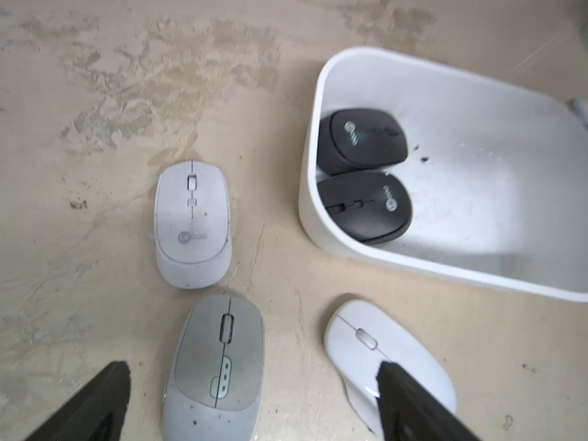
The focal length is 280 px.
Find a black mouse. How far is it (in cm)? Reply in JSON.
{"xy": [362, 138], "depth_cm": 23.4}
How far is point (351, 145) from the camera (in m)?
0.230
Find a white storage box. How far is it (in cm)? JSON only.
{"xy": [502, 174], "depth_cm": 28.2}
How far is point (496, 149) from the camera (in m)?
0.285
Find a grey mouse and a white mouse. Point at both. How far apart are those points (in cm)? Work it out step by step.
Grey mouse: at (215, 383), depth ≈ 17.0 cm
White mouse: at (192, 206), depth ≈ 20.6 cm
Gap across the image ≈ 10.4 cm
Depth gap = 20.6 - 17.0 = 3.6 cm
Distance = √(gap across the image² + depth gap²) = √(10.4² + 3.6²) = 11.0 cm
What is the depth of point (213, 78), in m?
0.269
